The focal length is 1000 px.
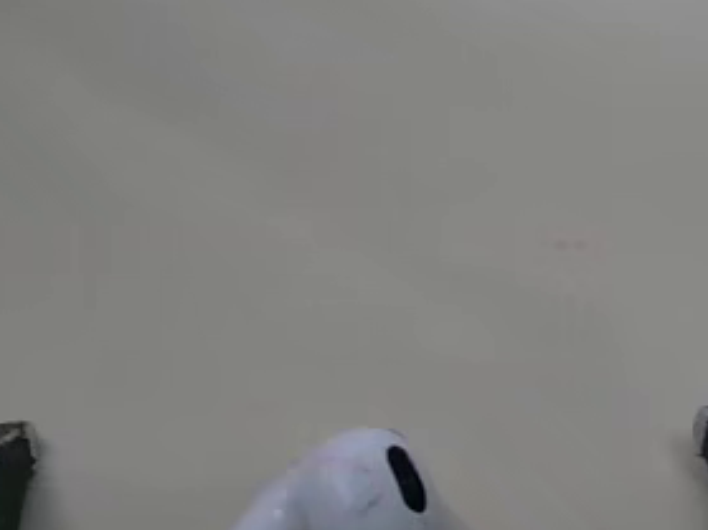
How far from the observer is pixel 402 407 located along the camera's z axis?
0.368 feet

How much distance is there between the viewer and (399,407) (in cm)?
11.2

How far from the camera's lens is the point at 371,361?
11.6 centimetres

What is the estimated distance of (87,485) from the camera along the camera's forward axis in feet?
0.34

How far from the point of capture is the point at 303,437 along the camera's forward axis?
109mm

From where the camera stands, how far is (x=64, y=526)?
0.10 m

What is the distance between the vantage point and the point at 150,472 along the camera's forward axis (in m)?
0.10

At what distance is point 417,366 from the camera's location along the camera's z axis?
0.12 metres

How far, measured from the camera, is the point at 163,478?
0.342 feet
